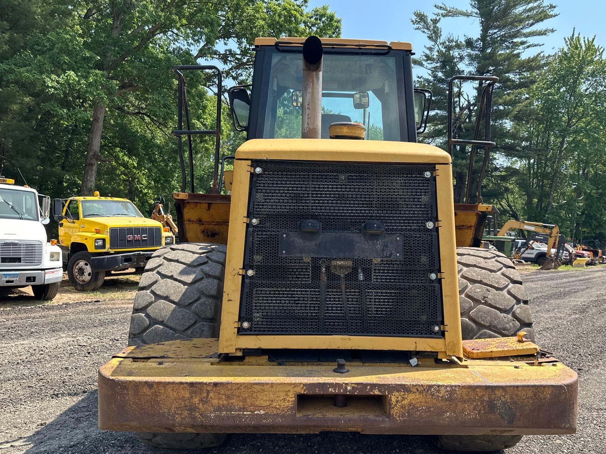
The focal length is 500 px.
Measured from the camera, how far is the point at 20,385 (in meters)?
4.71

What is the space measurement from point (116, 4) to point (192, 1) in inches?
114

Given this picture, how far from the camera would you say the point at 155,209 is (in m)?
17.4

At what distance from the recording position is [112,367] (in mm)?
2451

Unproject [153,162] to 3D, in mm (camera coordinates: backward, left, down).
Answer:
(-21857, 6488, -2790)

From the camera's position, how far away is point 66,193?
2265cm

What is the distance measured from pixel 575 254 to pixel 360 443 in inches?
1331

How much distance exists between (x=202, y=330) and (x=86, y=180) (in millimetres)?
18474

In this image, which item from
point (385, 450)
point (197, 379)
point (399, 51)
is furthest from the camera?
point (399, 51)

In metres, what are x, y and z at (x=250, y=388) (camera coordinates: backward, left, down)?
(-2.26, 0.24, 0.74)

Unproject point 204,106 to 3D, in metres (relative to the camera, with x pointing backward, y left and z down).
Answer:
(-19.44, 3.79, -4.66)

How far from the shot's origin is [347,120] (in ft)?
12.8

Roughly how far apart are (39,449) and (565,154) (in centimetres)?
4514

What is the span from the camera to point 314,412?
2296 mm

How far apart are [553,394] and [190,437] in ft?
6.74

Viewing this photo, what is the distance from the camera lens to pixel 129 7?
61.0 feet

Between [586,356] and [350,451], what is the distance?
4208mm

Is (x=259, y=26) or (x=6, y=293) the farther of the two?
(x=259, y=26)

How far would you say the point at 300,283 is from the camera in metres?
2.68

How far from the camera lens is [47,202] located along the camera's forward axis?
36.4 ft

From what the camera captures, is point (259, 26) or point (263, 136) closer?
point (263, 136)

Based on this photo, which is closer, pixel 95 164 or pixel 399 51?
pixel 399 51

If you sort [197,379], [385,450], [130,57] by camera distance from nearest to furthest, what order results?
1. [197,379]
2. [385,450]
3. [130,57]
